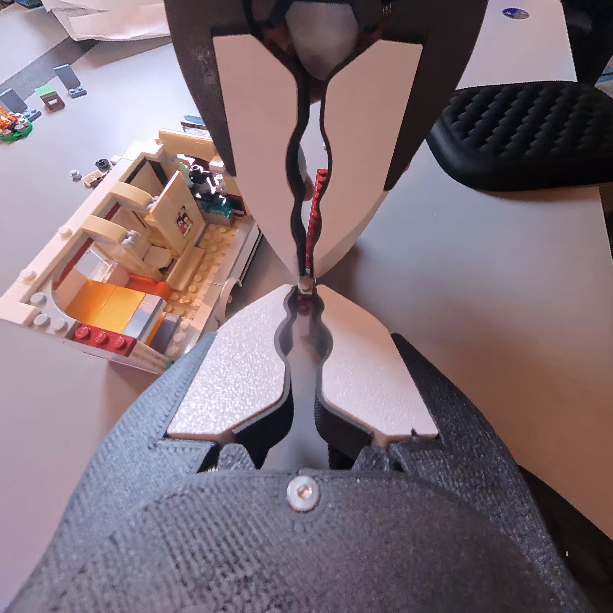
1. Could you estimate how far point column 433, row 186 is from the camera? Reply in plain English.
It's 9.2 inches away.
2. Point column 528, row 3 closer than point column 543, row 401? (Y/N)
N
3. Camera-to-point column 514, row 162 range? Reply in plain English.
Looks like 8.6 inches.
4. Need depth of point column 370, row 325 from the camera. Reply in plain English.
It's roughly 3.9 inches from the lens.
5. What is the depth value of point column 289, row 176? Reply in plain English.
The camera is 4.2 inches from point column 289, row 176.
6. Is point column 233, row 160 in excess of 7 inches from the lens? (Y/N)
N
